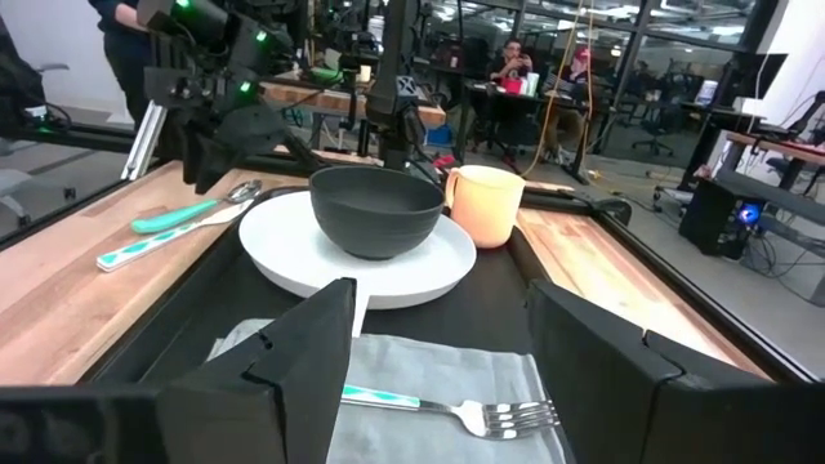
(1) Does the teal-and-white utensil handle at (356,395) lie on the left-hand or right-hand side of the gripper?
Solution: Left.
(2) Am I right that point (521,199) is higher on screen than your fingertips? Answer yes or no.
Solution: Yes.
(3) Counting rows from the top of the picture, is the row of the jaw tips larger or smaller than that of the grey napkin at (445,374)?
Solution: Smaller.
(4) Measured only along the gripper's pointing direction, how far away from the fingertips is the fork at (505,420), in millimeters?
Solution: 124 millimeters.
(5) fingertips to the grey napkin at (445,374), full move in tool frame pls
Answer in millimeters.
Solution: Right: 16 millimeters, down: 157 millimeters, forward: 161 millimeters.
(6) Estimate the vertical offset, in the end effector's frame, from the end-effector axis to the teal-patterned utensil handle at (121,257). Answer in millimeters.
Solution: Down: 112 millimeters.
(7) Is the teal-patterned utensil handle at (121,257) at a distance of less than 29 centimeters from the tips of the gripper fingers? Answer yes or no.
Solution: No.
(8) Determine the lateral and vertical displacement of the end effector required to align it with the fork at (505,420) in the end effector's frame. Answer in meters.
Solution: Right: 0.054 meters, down: 0.165 meters.
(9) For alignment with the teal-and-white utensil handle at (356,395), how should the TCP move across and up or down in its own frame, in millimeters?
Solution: Left: 47 millimeters, down: 148 millimeters.
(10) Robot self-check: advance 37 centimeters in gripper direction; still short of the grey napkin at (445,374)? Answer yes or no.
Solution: No.
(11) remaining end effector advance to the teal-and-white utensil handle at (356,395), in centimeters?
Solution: 12.9 centimeters.
